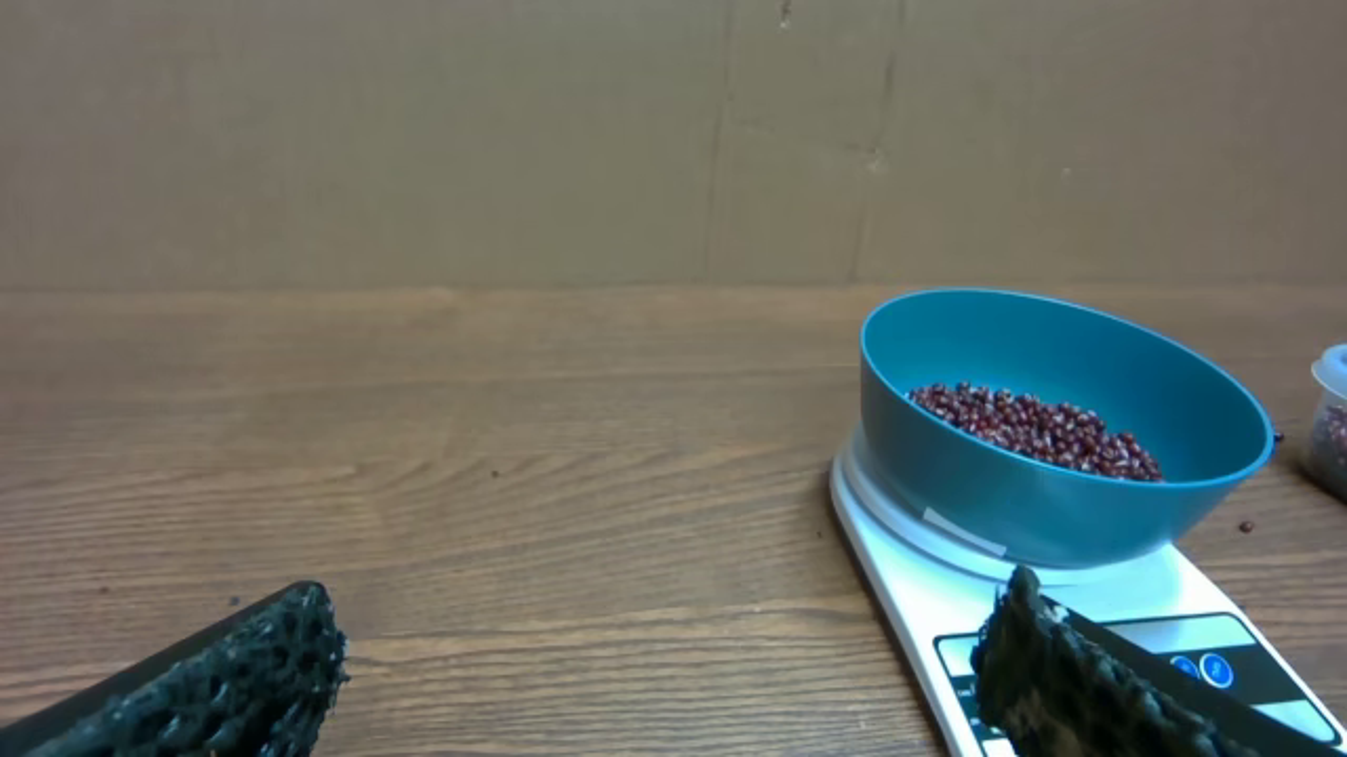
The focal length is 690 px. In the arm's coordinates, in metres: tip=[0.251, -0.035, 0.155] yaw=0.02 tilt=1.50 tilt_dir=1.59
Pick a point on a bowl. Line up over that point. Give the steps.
Bowl: at (1055, 516)
Spot straight below the gripper: below the picture
Gap right in the picture ≈ 0.150 m
Gap up in the picture ≈ 0.131 m
Picture right, in the arm's axes = (cos(yaw), sin(yaw)) = (cos(0.02), sin(0.02)) = (1.000, 0.020)
Picture up, in the arm's axes = (-sin(yaw), cos(yaw)) = (-0.020, 1.000)
Move = gap right × picture right + gap up × picture up = 0.150 × (1.000, 0.020) + 0.131 × (-0.020, 1.000) = (0.147, 0.134) m
Target = tip + move = (0.251, -0.035) + (0.147, 0.134) = (0.398, 0.099) m
Distance to move = √(0.147² + 0.134²) = 0.199 m
Lined up before moving (within 0.02 m)? 0.199 ≥ 0.02, so no
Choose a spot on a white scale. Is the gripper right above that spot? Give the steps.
White scale: at (1148, 598)
Spot straight below the gripper: below the picture
Gap right in the picture ≈ 0.220 m
Gap up in the picture ≈ 0.147 m
Picture right, in the arm's axes = (cos(yaw), sin(yaw)) = (cos(0.02), sin(0.02)) = (1.000, 0.020)
Picture up, in the arm's axes = (-sin(yaw), cos(yaw)) = (-0.020, 1.000)
Move = gap right × picture right + gap up × picture up = 0.220 × (1.000, 0.020) + 0.147 × (-0.020, 1.000) = (0.217, 0.151) m
Target = tip + move = (0.251, -0.035) + (0.217, 0.151) = (0.468, 0.116) m
Distance to move = √(0.217² + 0.151²) = 0.264 m
Lined up (within 0.02 m)? 0.264 ≥ 0.02, so no
